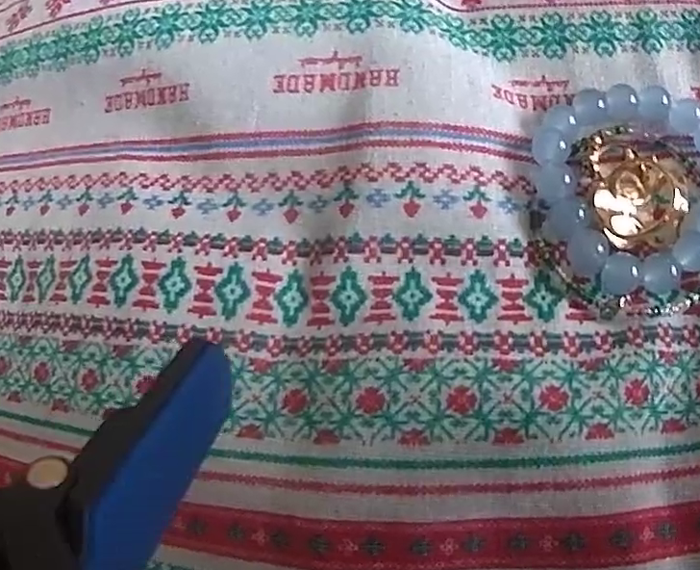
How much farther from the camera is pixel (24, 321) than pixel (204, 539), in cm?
3.7 cm.
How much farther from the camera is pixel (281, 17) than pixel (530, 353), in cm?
3.9 cm.
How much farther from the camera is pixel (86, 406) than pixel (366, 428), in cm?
2.3 cm.
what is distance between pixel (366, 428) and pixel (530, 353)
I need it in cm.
4.5 cm.
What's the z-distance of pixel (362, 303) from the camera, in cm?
15.9 cm.
